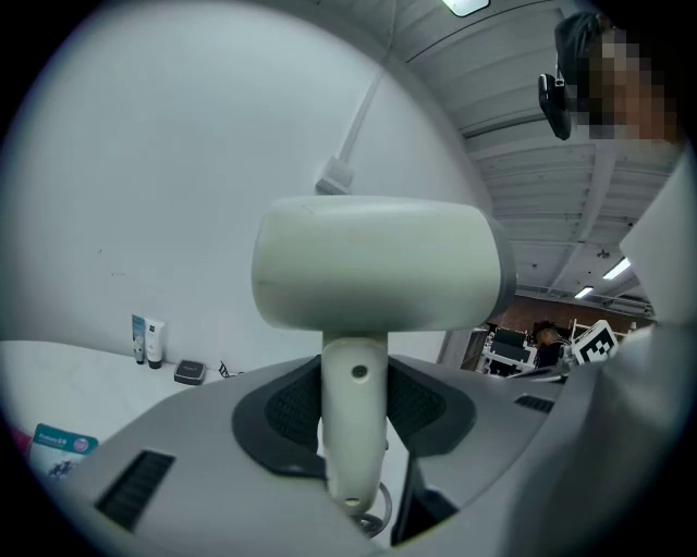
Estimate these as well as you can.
Which object has the greater depth, the barrel at pixel (x=377, y=261) or pixel (x=221, y=244)? Tell me briefly.

It's pixel (x=221, y=244).

Between pixel (x=366, y=175) and pixel (x=273, y=229), which is at greater depth? Tell me briefly.

Pixel (x=366, y=175), it's more distant.

Of pixel (x=302, y=398) and pixel (x=489, y=212), which lies nearer to the camera? Tell me briefly.

Should be pixel (x=302, y=398).

What's the depth to pixel (x=420, y=317)? Tell me briefly.

7.1 cm or so.

